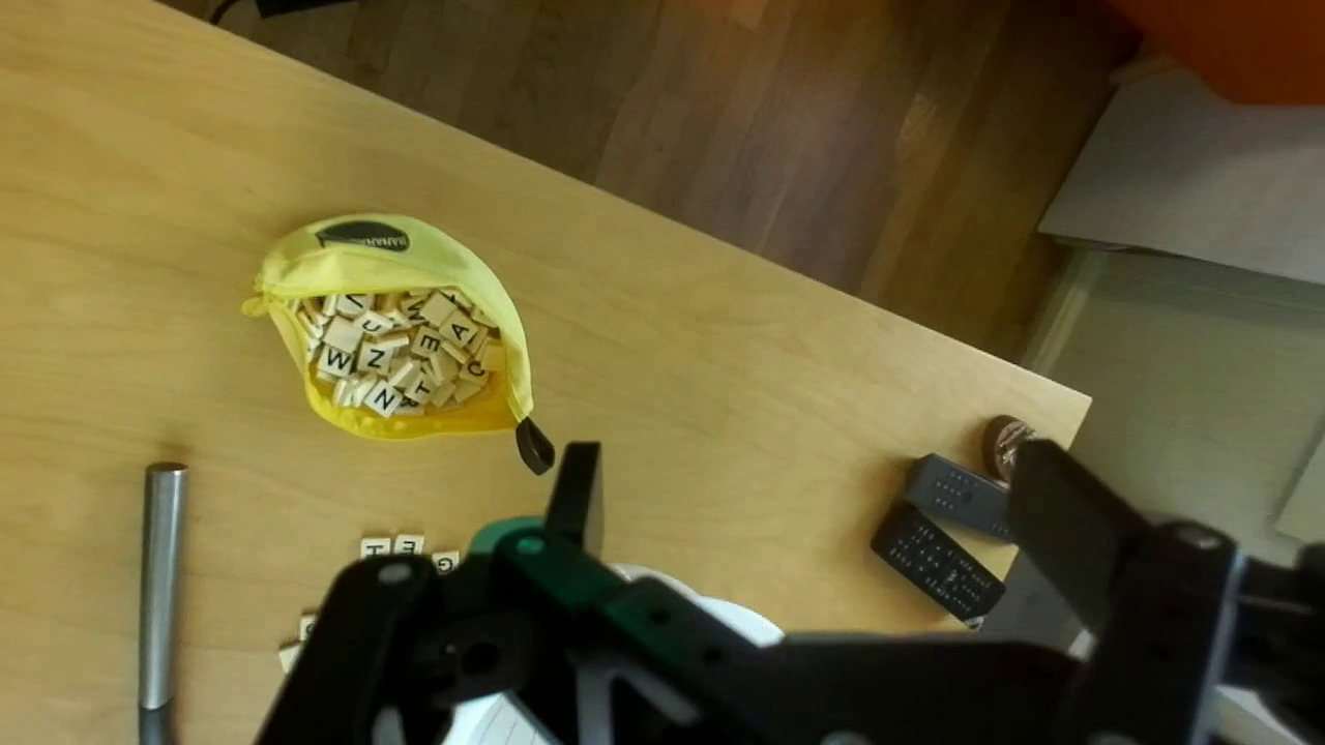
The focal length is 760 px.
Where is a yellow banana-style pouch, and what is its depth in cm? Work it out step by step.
Position in the image: (444, 258)
Edges: (385, 438), (430, 226)
Span in the image = √((430 − 385)² + (438 − 226)²) = 217 px
Real span ≈ 13.7 cm
Depth = focal length × real span ÷ span in the image = 760 × 13.7 ÷ 217 = 48.0 cm
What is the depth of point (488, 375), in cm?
51.1
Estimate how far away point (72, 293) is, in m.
0.43
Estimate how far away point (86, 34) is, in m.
0.41
